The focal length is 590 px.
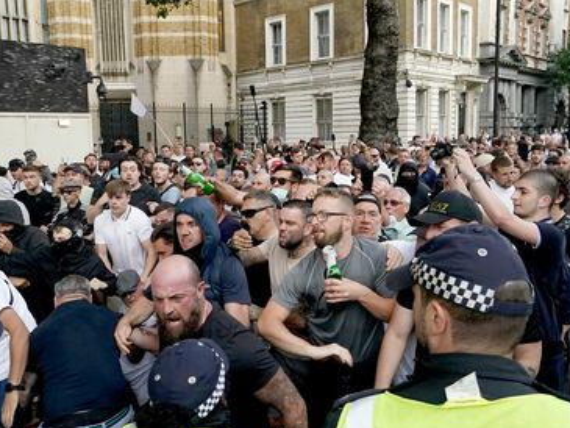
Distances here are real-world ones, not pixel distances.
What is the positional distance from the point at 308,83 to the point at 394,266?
90.5 ft

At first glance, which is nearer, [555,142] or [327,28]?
[555,142]

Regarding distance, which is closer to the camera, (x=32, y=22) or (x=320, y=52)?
(x=32, y=22)

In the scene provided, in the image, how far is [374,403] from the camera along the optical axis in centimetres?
153

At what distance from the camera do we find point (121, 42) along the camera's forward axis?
26698mm

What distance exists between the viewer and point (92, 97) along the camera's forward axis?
25275 millimetres

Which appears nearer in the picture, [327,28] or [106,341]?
[106,341]

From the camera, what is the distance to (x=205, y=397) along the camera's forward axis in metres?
2.04

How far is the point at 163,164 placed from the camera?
297 inches

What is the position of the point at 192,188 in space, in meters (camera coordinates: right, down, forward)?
(-1.02, -0.29, 6.55)

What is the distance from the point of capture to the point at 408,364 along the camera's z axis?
3.12 metres

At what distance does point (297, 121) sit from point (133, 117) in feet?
28.5

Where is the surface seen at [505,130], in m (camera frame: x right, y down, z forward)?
(12.34, -4.69, 33.46)

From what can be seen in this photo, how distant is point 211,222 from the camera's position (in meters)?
4.26

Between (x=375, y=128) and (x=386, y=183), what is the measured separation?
673 centimetres

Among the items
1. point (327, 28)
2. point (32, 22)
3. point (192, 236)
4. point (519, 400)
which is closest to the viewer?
point (519, 400)

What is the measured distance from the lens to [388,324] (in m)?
3.12

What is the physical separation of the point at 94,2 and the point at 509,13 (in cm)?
2304

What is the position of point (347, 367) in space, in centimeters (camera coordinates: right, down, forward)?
(33, 82, 318)

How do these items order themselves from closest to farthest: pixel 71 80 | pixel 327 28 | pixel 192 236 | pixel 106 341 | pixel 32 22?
pixel 106 341 → pixel 192 236 → pixel 71 80 → pixel 32 22 → pixel 327 28

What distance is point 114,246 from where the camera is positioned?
17.9 ft

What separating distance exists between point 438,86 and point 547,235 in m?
27.4

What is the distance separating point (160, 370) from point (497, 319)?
1150mm
